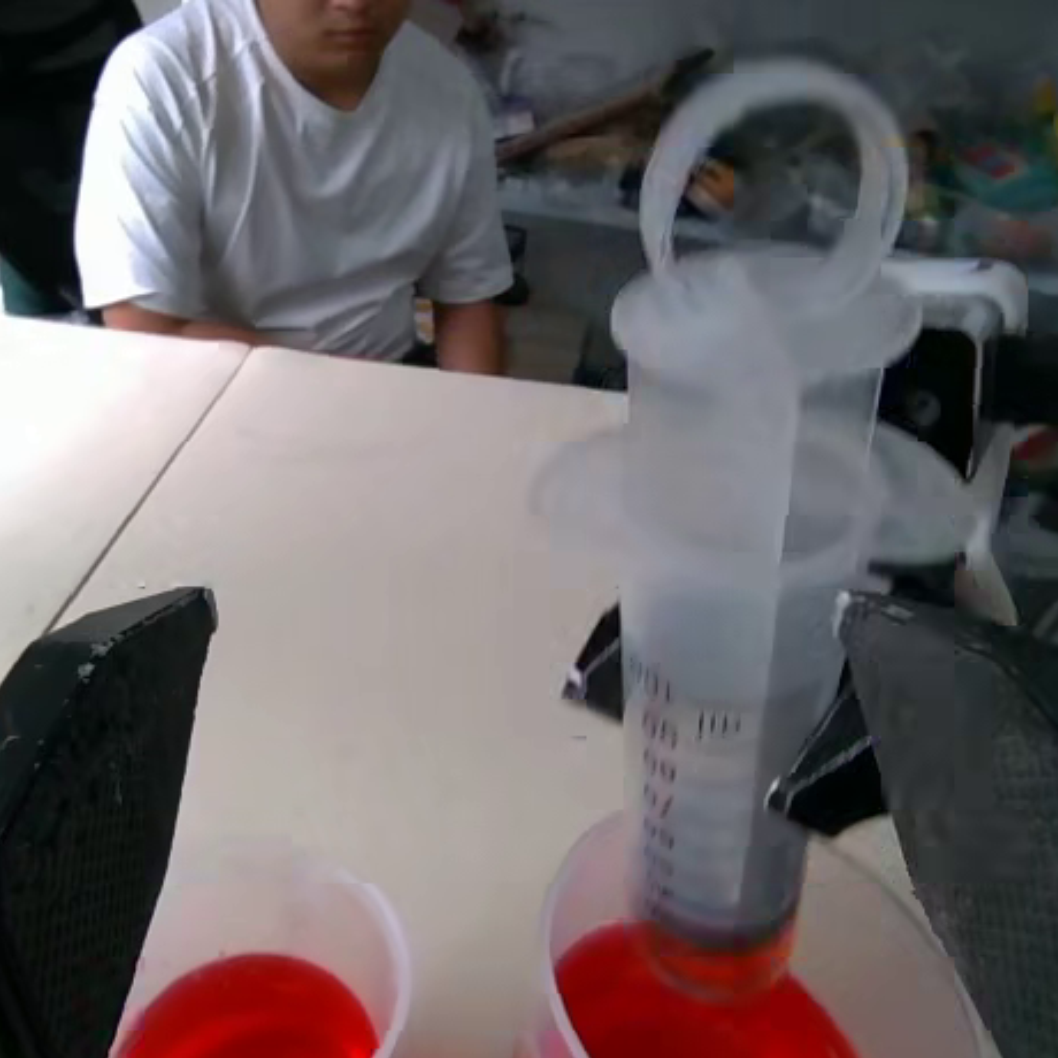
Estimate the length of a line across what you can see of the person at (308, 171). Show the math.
Actual size ≈ 46.0 cm
Edges: (85, 147), (497, 193)
Size in pixels = √((497 - 85)² + (193 - 147)²) = 415 px
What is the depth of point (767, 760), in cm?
14.3
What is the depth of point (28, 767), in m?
0.063
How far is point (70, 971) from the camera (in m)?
0.066
